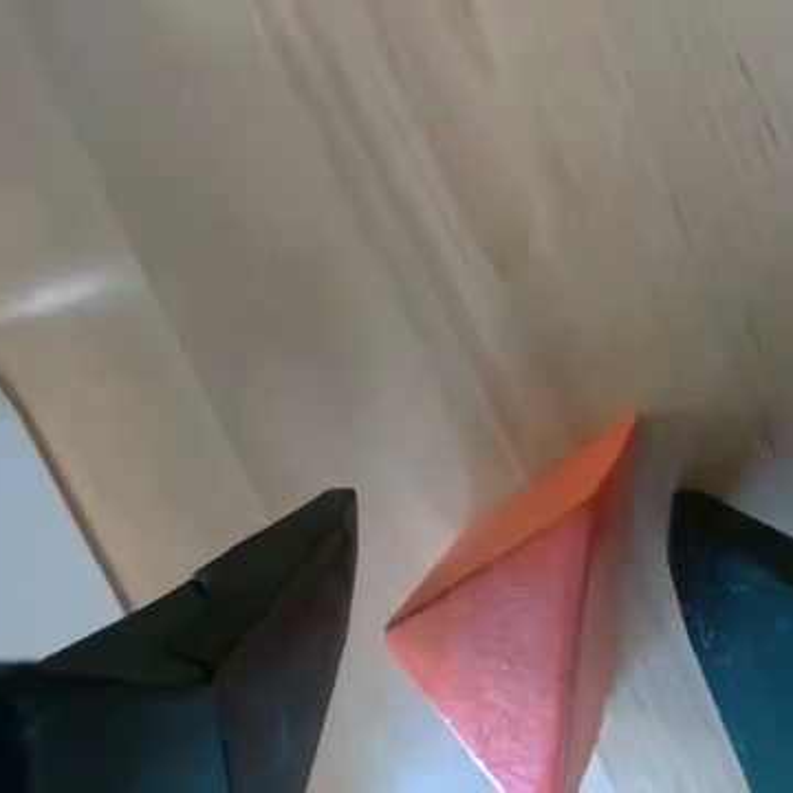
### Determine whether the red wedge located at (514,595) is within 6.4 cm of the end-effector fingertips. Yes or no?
Yes.

